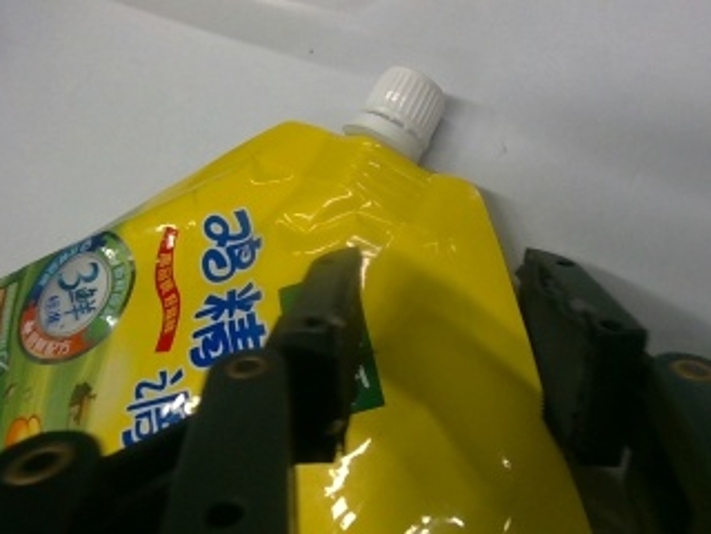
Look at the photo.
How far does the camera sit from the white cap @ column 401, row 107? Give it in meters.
0.134 m.

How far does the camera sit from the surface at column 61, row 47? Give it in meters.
0.259 m.

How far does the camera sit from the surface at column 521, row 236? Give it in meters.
0.119 m.

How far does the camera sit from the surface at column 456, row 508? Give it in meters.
0.078 m.

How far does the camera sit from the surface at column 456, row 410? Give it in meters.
0.083 m.

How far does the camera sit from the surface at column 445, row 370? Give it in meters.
0.086 m.

